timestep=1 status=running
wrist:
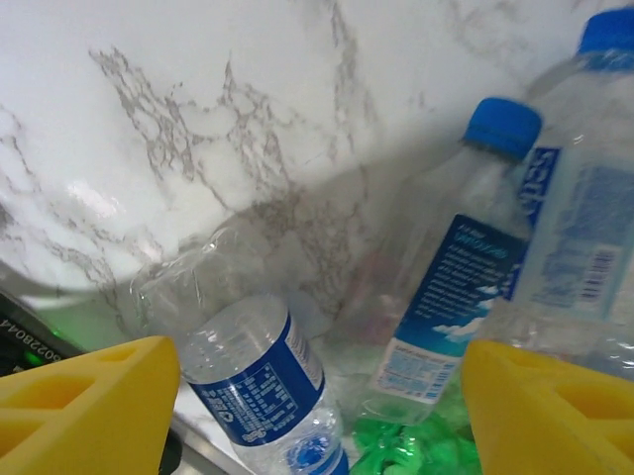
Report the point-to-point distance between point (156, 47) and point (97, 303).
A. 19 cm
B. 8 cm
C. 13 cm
C
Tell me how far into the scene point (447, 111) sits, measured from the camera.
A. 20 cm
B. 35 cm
A
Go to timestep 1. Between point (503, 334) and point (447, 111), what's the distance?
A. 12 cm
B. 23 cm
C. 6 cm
A
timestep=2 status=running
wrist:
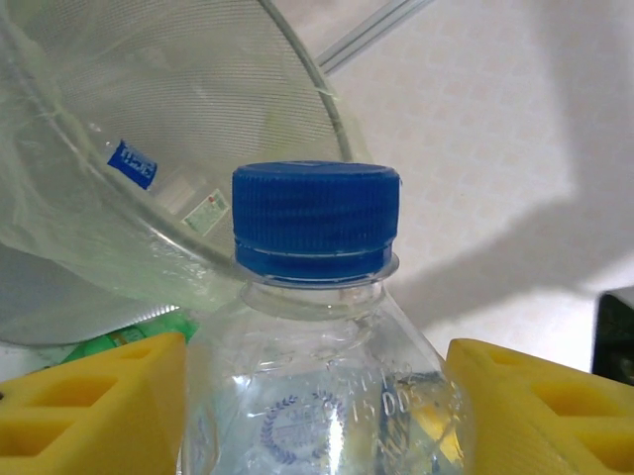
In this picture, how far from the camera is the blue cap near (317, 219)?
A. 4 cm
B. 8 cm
B
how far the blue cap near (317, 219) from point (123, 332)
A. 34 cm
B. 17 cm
A
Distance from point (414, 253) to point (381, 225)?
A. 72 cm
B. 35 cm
A
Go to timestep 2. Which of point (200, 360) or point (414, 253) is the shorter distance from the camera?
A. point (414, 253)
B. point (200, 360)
B
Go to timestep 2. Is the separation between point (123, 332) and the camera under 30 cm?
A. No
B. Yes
A
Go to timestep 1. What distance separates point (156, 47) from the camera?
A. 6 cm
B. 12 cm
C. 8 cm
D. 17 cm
D
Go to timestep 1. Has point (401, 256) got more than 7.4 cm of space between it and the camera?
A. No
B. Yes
B
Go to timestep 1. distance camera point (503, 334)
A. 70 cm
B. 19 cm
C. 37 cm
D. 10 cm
B
